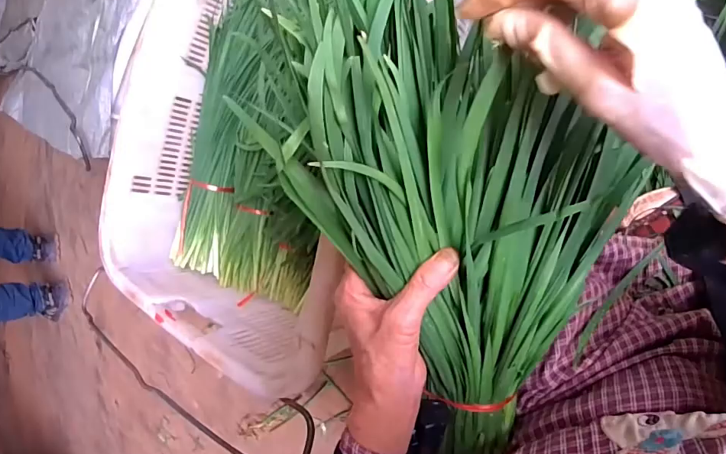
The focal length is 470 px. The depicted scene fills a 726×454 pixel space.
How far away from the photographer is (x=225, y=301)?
2.352ft

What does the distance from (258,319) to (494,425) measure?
41.8 cm

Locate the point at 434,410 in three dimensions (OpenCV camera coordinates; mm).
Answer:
(55, 154, 366)

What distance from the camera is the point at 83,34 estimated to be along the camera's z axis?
71.8cm

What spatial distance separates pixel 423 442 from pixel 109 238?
605 mm

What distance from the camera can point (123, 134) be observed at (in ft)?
2.274

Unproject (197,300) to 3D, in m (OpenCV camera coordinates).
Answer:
(-0.259, 0.118, 0.695)

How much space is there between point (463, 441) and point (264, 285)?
454 millimetres

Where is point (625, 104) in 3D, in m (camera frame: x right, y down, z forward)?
(0.101, -0.046, 0.157)

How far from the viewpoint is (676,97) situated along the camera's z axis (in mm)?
141

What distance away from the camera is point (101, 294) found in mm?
1334

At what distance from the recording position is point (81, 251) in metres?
1.466

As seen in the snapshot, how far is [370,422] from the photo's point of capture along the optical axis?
312mm

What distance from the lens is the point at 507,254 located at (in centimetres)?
30.3

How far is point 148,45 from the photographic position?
67.2 cm

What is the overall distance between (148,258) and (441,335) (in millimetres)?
621

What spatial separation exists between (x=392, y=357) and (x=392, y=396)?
0.029m
